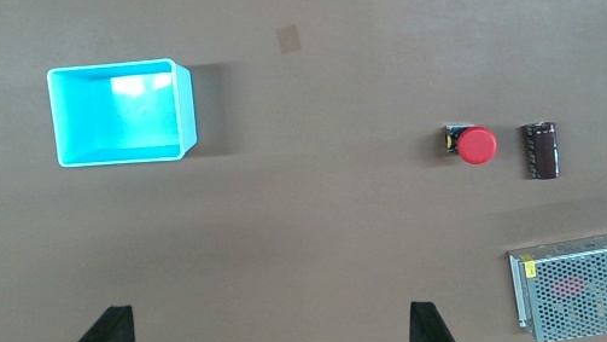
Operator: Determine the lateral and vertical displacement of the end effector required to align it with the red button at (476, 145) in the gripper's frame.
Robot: To center the red button at (476, 145) on the tool axis, the gripper moves 18.3 centimetres right and 2.8 centimetres up.
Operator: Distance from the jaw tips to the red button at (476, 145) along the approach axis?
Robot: 31.1 centimetres in the pointing direction.
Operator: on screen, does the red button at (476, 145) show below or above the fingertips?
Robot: The red button at (476, 145) appears above the fingertips in the 2D image.
